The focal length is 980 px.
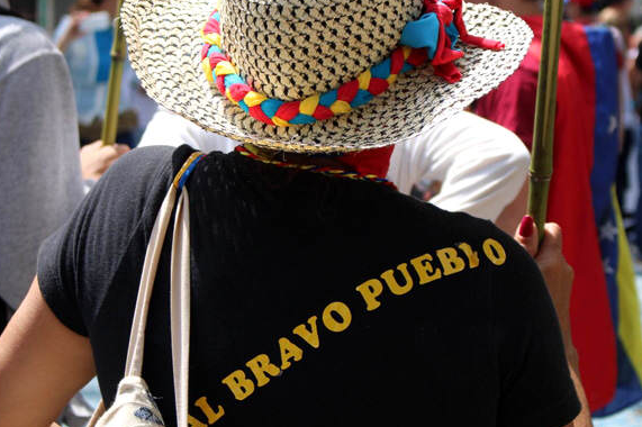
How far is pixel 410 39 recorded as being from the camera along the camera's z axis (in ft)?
4.23

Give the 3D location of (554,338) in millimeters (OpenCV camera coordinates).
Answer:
(308, 165, 1285)

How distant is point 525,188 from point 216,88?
1.13m

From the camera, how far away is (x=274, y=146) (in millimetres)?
1288

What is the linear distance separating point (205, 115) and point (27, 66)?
31.4 inches

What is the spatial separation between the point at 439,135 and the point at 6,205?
958 millimetres

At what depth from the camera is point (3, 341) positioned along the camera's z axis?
144 centimetres

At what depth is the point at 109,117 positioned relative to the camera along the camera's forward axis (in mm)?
2452

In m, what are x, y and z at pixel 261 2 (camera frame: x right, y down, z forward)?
(-0.07, -0.26, 1.23)

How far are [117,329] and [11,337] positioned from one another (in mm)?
191

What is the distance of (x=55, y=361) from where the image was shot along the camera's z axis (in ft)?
4.69

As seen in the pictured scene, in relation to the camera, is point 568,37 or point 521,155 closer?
point 521,155

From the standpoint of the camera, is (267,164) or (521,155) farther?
(521,155)

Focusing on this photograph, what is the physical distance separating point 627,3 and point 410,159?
856cm

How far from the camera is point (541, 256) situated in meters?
1.61

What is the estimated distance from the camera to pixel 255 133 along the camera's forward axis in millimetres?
1323

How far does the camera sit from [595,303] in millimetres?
2922

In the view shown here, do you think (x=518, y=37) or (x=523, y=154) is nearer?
(x=518, y=37)

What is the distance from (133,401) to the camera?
1268mm

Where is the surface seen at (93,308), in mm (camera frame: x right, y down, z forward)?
(-310, 130, 1347)

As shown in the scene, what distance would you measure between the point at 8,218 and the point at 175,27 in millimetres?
671

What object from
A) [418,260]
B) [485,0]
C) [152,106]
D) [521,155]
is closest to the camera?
[418,260]

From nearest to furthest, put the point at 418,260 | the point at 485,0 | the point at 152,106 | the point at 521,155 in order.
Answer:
the point at 418,260 → the point at 521,155 → the point at 485,0 → the point at 152,106
